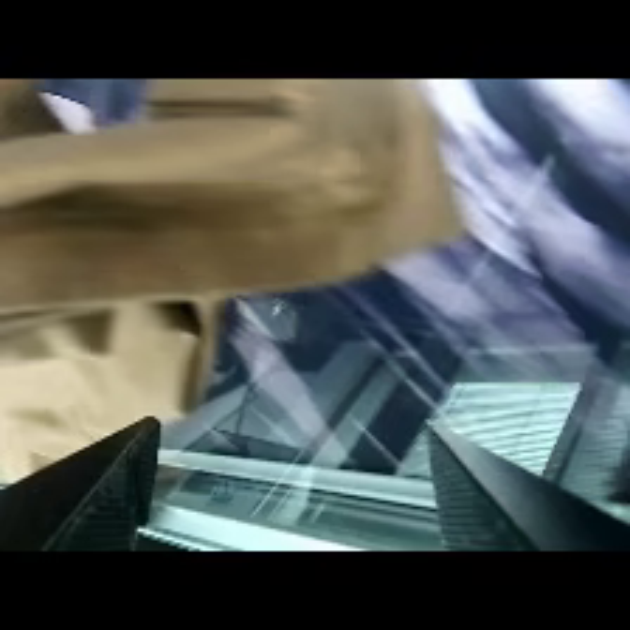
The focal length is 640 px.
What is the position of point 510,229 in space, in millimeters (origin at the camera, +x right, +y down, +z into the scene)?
(56, -29, 154)

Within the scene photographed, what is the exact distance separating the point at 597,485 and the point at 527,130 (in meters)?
0.108

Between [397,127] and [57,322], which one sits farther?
[57,322]

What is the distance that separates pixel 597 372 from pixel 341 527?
15.1cm

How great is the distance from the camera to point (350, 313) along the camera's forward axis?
204 mm

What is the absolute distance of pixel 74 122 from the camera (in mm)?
225

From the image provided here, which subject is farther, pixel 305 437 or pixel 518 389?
pixel 305 437

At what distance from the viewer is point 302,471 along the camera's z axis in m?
0.280

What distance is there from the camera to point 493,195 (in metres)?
0.151

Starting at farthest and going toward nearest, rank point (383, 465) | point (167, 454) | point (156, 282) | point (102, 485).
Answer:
1. point (167, 454)
2. point (383, 465)
3. point (156, 282)
4. point (102, 485)

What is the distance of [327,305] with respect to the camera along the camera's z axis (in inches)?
8.17

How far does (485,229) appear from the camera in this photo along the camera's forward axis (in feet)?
0.518

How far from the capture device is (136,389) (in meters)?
0.232

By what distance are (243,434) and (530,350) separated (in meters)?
0.149

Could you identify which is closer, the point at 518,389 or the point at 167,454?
the point at 518,389

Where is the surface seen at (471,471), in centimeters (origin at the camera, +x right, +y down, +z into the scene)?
(4.2, 2.6, 13.7)

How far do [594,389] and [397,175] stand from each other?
76 mm

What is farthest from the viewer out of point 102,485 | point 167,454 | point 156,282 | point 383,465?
point 167,454

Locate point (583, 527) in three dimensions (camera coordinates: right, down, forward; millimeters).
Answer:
(51, 29, 107)

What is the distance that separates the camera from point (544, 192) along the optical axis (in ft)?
0.470

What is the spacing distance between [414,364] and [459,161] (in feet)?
0.232

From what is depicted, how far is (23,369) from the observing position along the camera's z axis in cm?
23.0

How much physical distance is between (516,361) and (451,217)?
4.6 centimetres
